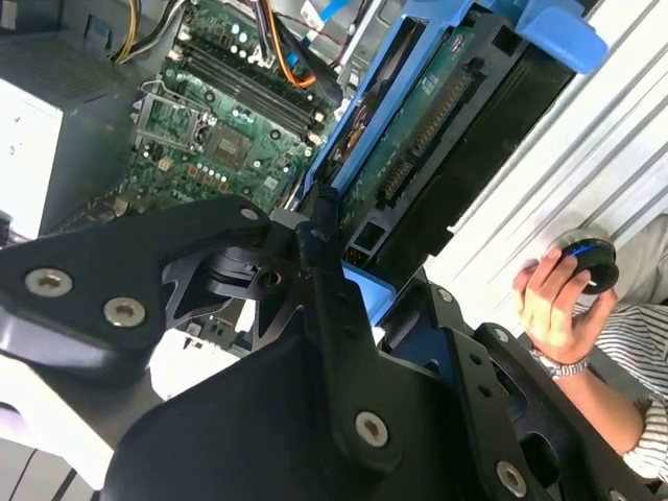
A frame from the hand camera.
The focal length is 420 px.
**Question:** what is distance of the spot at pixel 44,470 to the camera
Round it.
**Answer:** The distance from the camera to the spot at pixel 44,470 is 124 cm.

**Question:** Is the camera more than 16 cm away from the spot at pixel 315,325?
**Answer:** No

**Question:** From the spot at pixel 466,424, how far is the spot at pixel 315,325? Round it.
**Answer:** distance from the spot at pixel 466,424 to the spot at pixel 315,325 is roughly 3 cm

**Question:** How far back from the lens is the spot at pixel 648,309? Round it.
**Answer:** The range from the camera to the spot at pixel 648,309 is 66 cm.

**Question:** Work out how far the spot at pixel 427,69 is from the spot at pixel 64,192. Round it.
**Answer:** distance from the spot at pixel 427,69 to the spot at pixel 64,192 is roughly 35 cm

